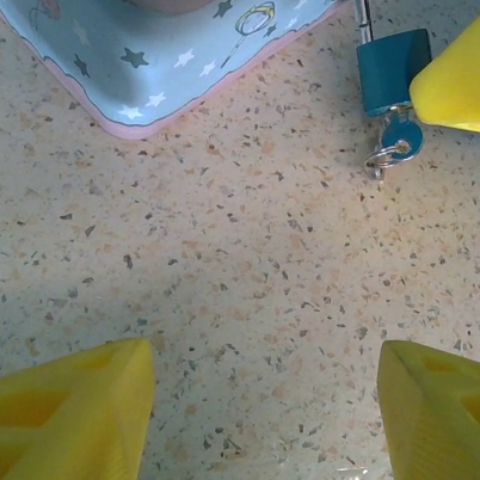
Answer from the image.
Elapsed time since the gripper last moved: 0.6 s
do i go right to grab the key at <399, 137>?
yes

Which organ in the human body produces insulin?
Insulin is produced by the pancreas.

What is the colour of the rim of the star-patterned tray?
The rim of the tray is pink.

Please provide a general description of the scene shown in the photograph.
The photograph shows a pale, speckled surface viewed from above. Part of a light blue tray decorated with stars is visible at the upper left, and a teal padlock lies at the upper right. Yellow parts that appear to belong to a gripper enter the view at the lower corners, and another yellow object is visible at the right edge.

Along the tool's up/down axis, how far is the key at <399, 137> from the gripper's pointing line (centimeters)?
1.8 centimeters up

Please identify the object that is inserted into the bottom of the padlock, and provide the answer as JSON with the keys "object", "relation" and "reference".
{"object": "key", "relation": "inserted into", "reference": "padlock"}

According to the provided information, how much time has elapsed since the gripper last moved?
The elapsed time since the gripper last moved is 0.6 s.

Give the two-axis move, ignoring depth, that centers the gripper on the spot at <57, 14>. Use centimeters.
5.4 centimeters to the left, 6.0 centimeters up

